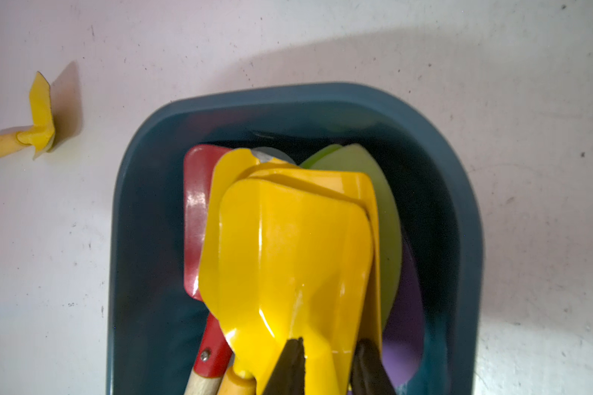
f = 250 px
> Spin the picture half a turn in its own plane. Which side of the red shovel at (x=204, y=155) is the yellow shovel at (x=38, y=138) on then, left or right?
right
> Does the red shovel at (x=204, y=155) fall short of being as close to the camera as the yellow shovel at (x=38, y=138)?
no
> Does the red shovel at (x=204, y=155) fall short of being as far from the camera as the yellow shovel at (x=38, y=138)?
yes
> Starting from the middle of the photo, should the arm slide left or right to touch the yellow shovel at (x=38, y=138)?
left
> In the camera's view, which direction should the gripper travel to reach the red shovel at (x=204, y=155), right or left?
left
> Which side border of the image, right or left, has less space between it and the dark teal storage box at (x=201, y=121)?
left
